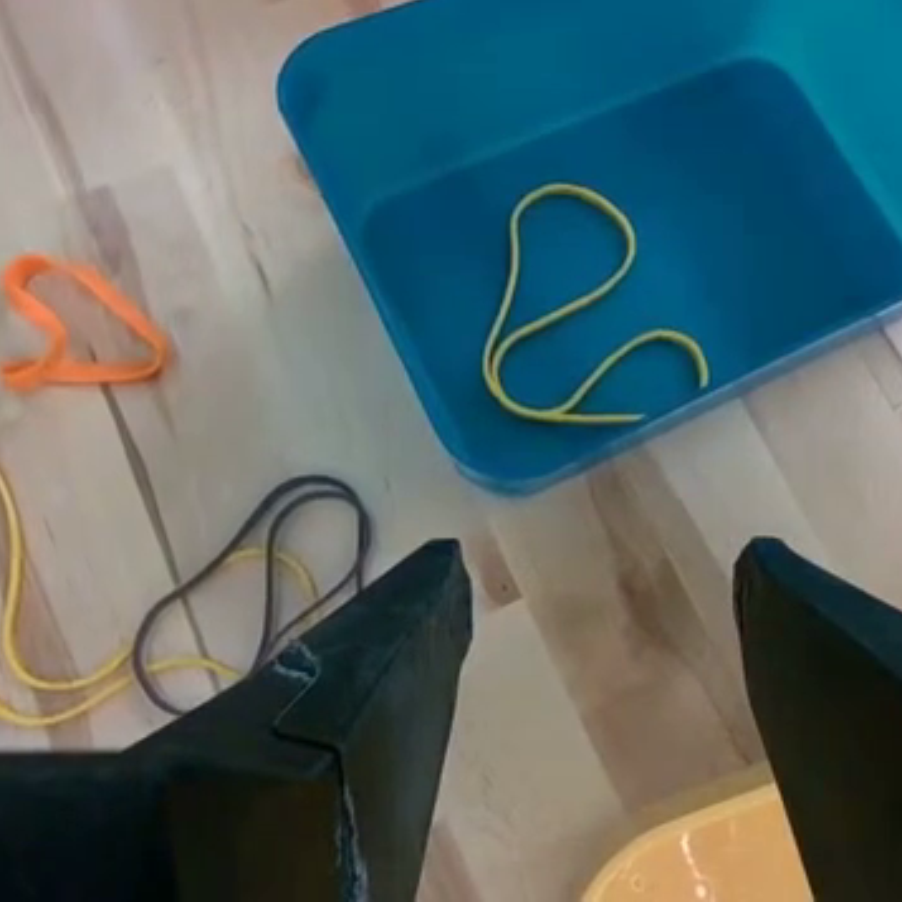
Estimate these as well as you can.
Which image half, right or left, should the arm drop a lid in so it shares a side with the part of the blue basket near column 824, row 140?
[a] left [b] right
b
If the blue basket near column 824, row 140 were shoved to the left across the picture, would it head toward the edge or the middle?
[a] the middle [b] the edge
a
